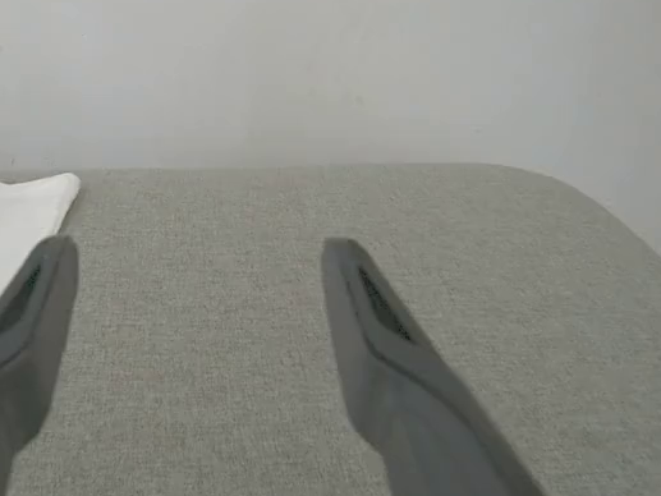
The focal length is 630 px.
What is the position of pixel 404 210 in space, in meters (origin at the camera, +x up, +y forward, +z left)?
(0.024, 0.417, -0.045)

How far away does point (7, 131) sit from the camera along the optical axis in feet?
1.707

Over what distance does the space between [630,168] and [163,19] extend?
48.8cm

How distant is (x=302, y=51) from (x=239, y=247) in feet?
0.829

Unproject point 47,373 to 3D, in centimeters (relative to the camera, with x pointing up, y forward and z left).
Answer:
(-1.8, 8.4, 3.9)

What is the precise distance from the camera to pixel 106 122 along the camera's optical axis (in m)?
0.537

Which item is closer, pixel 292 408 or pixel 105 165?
pixel 292 408

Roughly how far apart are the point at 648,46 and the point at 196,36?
1.325 feet

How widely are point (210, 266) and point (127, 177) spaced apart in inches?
4.86

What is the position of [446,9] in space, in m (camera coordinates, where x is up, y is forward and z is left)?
(0.201, 0.543, -0.097)

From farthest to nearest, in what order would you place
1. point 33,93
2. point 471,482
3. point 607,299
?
point 33,93 > point 607,299 > point 471,482

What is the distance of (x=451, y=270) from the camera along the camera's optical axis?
0.369 m

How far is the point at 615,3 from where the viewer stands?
22.49 inches

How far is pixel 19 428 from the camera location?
0.079m

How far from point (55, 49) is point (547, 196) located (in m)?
0.397

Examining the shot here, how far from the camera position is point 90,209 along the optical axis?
1.209ft

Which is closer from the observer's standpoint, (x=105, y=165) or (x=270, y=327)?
(x=270, y=327)

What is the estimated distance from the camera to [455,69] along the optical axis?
581 mm

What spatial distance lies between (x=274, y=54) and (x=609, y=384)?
35.5 centimetres

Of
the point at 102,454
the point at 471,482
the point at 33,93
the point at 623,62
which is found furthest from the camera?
the point at 623,62

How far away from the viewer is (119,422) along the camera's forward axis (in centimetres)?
24.6

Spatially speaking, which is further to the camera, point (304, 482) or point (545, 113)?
point (545, 113)

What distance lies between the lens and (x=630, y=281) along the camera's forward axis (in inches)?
15.63
